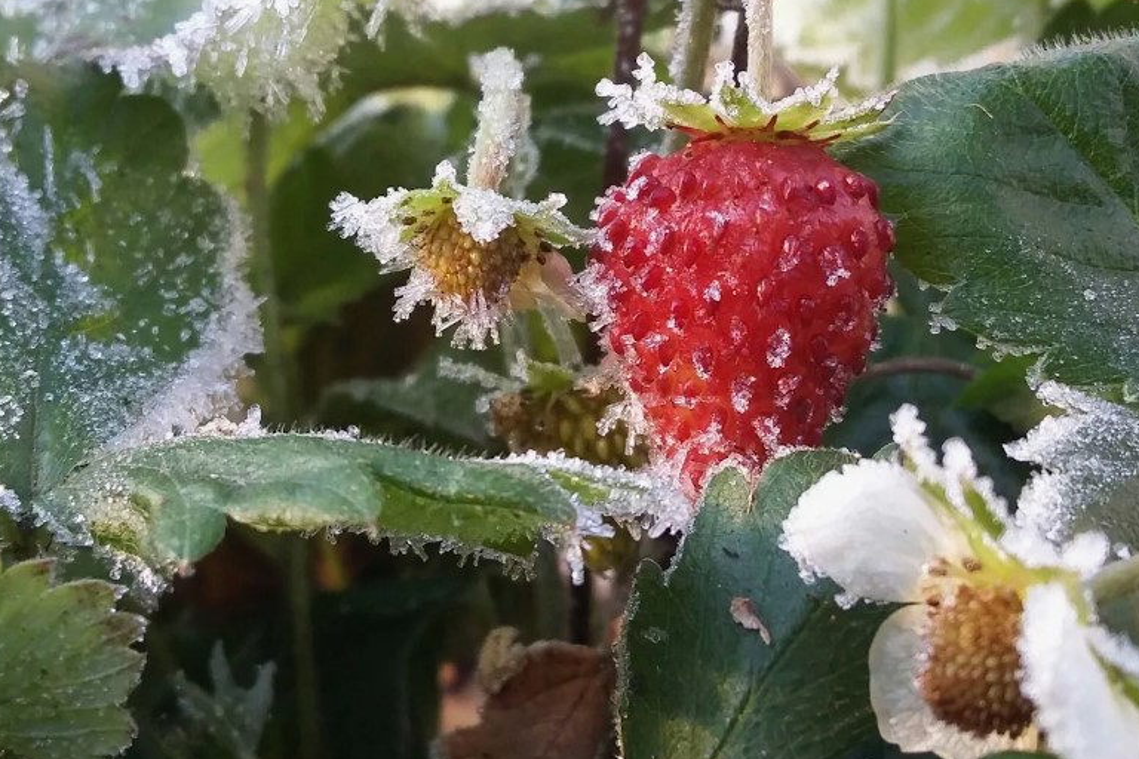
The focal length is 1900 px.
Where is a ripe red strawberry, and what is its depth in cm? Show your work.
Pixel: (740, 295)
Edge pixels: (700, 488), (766, 135)
Apparent span = √((766 − 700)² + (488 − 135)²) = 359 px
Actual span ≈ 1.6 cm
Distance from the camera = focal length × actual span ÷ apparent span = 1900 × 1.6 ÷ 359 = 8.5 cm
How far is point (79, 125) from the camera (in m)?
0.107
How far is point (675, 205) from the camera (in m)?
0.088
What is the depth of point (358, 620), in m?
0.120
